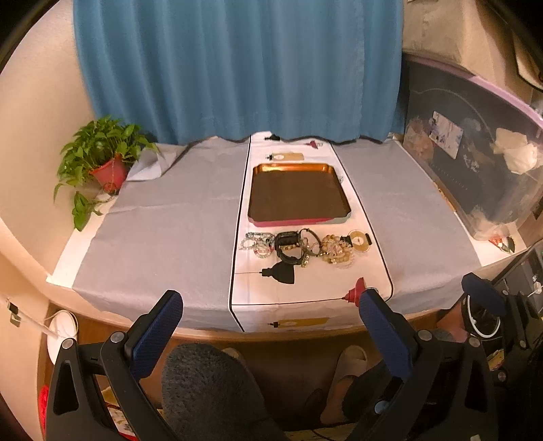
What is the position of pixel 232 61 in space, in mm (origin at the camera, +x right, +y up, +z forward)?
(-129, 576, 534)

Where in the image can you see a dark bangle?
(314, 237)

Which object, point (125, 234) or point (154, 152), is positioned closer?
point (125, 234)

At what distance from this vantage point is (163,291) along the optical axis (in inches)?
15.20

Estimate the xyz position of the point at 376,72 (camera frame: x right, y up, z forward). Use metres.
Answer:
(0.390, 0.577, 0.526)

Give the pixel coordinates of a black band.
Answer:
(291,260)

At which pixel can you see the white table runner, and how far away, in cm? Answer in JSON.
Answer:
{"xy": [305, 288], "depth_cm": 37.8}

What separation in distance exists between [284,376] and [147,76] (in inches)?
49.39

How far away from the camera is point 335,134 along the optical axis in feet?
2.298

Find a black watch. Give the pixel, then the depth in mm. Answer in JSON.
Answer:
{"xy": [287, 241], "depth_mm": 437}

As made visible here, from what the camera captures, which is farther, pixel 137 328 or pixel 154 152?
pixel 154 152

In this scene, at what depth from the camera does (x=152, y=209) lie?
56.2 cm

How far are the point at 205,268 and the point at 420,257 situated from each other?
1.611 feet

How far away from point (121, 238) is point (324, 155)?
0.718m

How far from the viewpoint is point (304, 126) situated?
0.715m

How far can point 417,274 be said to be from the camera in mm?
368

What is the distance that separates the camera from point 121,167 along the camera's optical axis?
60.3 cm

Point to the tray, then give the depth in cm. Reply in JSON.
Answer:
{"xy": [298, 222], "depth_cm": 47.6}

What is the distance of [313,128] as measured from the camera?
724 millimetres

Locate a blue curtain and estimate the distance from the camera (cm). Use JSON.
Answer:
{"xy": [238, 68], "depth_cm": 56.5}

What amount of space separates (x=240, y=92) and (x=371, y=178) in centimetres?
54.9

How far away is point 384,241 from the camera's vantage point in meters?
0.435
